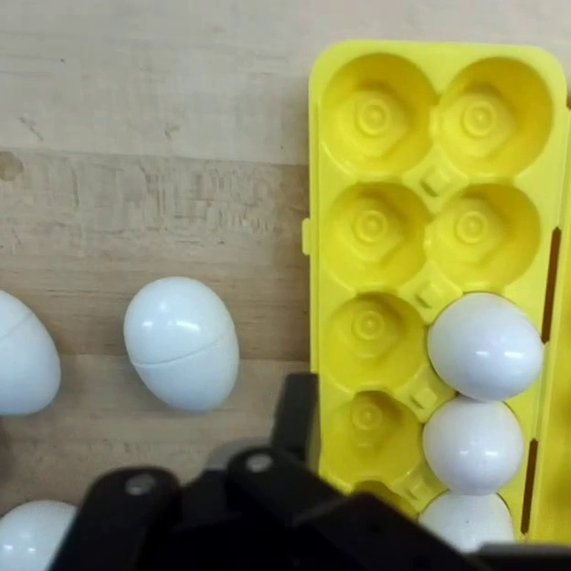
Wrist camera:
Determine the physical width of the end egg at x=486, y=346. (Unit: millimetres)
Close to 48 millimetres.
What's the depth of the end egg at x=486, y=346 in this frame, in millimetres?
275 millimetres, roughly.
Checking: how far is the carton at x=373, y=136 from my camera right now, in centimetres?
About 29.1 centimetres.
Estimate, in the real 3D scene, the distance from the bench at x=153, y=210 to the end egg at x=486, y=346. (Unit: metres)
0.157 metres or so.
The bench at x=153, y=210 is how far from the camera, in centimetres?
Its depth is about 29.7 centimetres.
